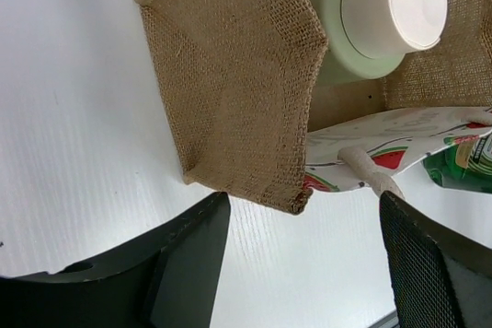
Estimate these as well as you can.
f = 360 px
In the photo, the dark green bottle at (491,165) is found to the right of the gripper.
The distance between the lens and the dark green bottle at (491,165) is 366 mm.
